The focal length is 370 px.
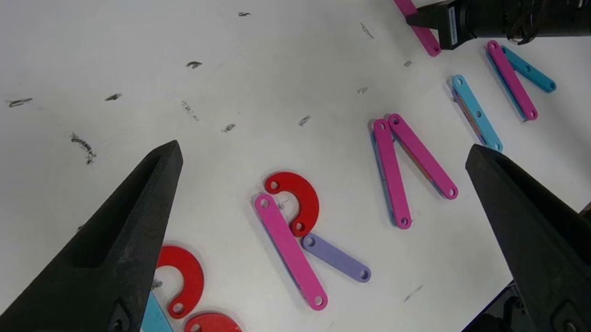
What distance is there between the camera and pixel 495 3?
14.79 inches

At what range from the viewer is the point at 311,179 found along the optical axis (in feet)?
1.33

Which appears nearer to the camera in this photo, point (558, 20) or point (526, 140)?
point (558, 20)

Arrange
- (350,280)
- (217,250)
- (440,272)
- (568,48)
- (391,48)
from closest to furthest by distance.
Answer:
(217,250)
(350,280)
(440,272)
(391,48)
(568,48)

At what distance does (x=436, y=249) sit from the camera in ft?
1.45

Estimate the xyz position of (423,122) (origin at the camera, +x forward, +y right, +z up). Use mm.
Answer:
(472, 164, 56)

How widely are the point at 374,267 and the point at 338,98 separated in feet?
0.65

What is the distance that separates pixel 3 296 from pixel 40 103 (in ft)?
0.55

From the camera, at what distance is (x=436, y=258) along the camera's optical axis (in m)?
0.44

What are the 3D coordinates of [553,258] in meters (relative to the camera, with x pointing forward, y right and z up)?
(0.084, 0.059, -0.021)

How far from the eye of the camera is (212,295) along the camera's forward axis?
1.148 ft

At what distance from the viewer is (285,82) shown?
41.8 cm

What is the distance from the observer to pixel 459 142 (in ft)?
1.59

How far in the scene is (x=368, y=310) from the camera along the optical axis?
40.0cm

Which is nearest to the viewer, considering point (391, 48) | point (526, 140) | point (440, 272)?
point (440, 272)

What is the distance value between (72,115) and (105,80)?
0.151 feet

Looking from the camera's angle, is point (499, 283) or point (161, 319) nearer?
point (161, 319)

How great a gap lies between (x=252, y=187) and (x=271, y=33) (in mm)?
181

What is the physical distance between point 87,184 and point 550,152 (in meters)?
0.60

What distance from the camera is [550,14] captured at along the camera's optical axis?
33.8 cm

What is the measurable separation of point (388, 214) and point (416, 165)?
2.96 inches

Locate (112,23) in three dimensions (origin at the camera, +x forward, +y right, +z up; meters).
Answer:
(0.371, -0.185, 0.144)

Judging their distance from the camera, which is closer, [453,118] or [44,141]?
[44,141]
